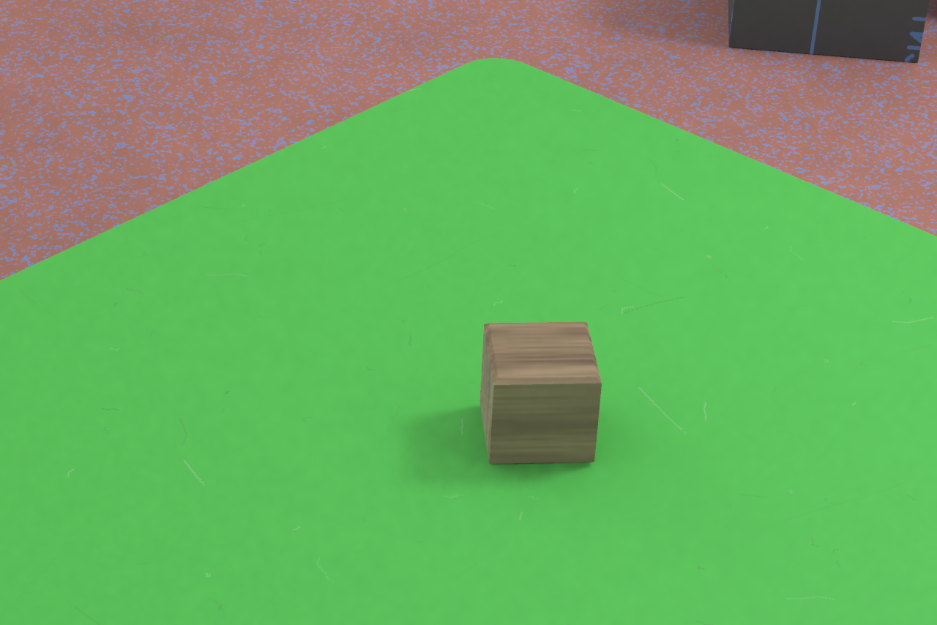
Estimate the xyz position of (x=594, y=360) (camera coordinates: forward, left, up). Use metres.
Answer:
(0.593, -0.038, -0.014)

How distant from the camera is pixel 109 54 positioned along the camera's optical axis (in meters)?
0.824

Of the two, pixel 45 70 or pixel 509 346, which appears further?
pixel 45 70

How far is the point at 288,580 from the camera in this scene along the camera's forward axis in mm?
551

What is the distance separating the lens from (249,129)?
0.774 meters

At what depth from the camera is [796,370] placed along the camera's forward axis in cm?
64.8

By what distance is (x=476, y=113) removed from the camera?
79.1cm

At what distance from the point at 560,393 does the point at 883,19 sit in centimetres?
32.9

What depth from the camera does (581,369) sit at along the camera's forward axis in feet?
1.926

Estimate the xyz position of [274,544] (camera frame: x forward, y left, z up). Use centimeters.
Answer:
(56.4, 5.5, -6.7)

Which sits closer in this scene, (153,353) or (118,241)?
(153,353)

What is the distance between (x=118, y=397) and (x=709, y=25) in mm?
366

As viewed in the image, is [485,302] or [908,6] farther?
[908,6]

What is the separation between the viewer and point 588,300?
678 mm

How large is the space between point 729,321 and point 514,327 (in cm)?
10.0

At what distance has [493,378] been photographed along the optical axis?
1.914 ft

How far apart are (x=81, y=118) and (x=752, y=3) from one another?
0.286 meters

